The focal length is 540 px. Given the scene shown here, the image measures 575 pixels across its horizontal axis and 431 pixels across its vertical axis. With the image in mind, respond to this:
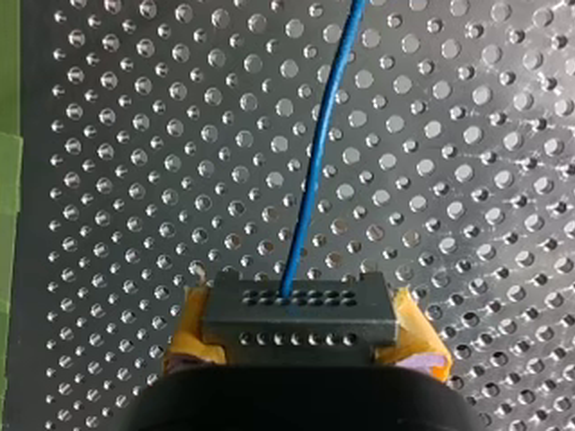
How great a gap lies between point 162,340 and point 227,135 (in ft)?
0.44

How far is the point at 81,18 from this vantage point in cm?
30.1

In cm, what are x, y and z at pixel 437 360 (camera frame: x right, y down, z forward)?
(3.1, 3.0, 11.2)

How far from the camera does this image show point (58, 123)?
0.32 metres

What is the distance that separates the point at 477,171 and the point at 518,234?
4.1 centimetres

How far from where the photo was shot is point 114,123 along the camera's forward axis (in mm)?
311

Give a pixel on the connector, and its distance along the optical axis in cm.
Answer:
[299, 311], 11.6 cm

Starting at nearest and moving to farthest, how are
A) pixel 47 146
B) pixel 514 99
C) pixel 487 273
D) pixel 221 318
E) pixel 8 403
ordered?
pixel 221 318
pixel 514 99
pixel 487 273
pixel 47 146
pixel 8 403

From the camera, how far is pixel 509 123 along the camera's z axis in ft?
0.91

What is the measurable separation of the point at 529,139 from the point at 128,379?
0.909 ft

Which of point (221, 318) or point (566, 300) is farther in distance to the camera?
point (566, 300)

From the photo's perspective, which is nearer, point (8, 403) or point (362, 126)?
point (362, 126)

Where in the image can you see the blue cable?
[317,162]

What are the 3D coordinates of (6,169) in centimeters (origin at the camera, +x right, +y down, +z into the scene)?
(-16.8, -2.7, 32.8)

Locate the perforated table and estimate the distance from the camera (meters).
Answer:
[518, 162], 0.281 meters

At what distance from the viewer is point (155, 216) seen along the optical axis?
32.0 cm

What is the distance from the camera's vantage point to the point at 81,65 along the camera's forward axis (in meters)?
0.31

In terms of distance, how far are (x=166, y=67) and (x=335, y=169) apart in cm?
10.8

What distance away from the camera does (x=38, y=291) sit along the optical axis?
0.34 m

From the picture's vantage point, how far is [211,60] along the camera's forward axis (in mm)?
295
